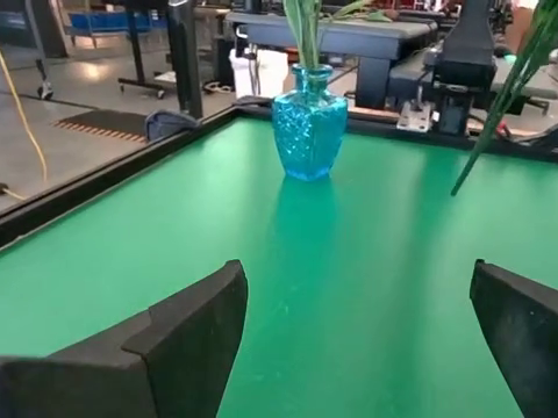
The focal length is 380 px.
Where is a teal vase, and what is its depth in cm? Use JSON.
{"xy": [310, 112], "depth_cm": 39.8}
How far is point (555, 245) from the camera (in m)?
0.364
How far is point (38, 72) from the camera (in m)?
3.976
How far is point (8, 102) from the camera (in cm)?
331.2
